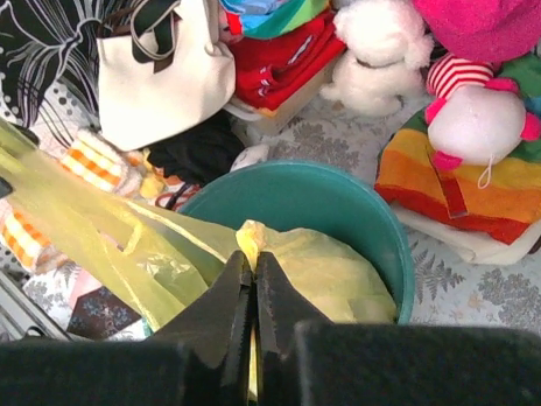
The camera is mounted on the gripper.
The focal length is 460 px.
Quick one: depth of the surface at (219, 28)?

I'd estimate 74.7 centimeters.

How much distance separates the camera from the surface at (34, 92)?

About 77.5 centimeters.

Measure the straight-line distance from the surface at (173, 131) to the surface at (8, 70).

Estimated: 28.6 centimeters.

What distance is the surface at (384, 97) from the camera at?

Maybe 75.8 centimeters.

